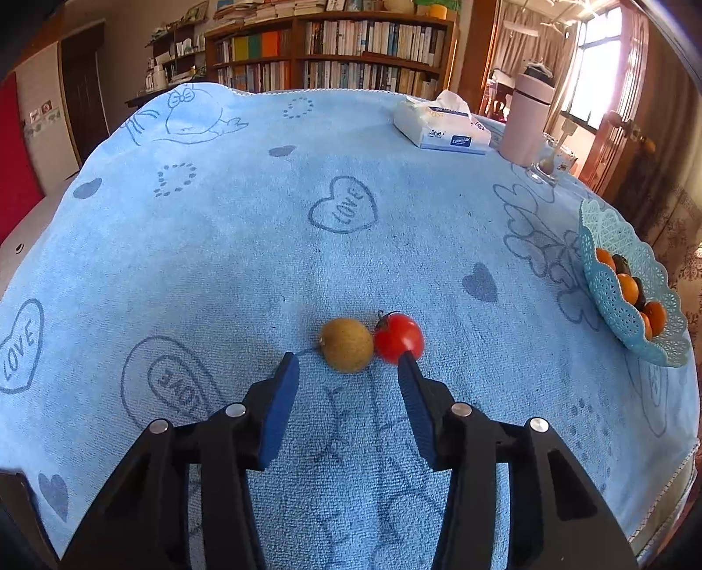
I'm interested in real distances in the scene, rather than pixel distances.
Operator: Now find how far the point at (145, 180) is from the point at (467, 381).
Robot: 33.3 cm
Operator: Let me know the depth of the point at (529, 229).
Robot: 23.4 cm
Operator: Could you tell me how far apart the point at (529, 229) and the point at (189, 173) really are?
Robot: 36.6 cm
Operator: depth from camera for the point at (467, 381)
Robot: 13.6 cm
